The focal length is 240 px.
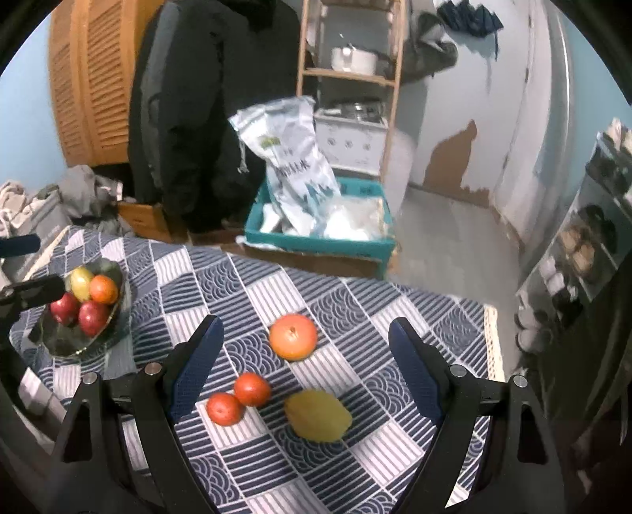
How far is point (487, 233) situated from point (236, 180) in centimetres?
144.1

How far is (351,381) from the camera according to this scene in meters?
0.308

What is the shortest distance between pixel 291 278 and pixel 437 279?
0.812m

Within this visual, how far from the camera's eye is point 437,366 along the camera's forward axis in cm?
7.2

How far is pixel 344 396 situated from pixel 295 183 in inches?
18.00

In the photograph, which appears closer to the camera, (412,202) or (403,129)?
(403,129)

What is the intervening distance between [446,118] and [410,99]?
23.20 inches

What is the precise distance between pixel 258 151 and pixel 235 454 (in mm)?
561

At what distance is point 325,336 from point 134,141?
0.766 metres

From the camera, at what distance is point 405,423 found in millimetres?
253

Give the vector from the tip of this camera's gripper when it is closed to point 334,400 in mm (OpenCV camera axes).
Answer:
(33, 131, 117)

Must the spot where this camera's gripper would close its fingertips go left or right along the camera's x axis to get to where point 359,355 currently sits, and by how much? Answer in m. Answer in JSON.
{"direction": "right", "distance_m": 0.078}

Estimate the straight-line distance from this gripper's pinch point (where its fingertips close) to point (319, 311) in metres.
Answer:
0.258

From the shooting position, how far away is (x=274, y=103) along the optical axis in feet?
1.627

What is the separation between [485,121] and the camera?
3.439 ft

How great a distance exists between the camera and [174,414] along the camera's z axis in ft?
0.187

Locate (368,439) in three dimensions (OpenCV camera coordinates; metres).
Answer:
(0.082, 0.237, 0.243)

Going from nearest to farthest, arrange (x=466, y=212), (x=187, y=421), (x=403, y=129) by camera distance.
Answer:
(x=187, y=421)
(x=403, y=129)
(x=466, y=212)

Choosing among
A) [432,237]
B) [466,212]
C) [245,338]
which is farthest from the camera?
[466,212]

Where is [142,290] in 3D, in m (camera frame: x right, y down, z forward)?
(-0.307, 0.065, 0.381)

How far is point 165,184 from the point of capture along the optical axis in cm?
58.4

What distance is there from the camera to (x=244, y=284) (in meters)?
0.404

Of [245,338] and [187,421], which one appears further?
[245,338]

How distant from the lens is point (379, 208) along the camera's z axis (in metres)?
0.491

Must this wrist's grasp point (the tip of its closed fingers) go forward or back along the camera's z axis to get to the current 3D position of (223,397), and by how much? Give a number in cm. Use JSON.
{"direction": "forward", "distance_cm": 12.0}

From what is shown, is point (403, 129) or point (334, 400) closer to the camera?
point (334, 400)

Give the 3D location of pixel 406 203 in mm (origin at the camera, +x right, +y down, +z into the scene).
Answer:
(615, -320, 1375)
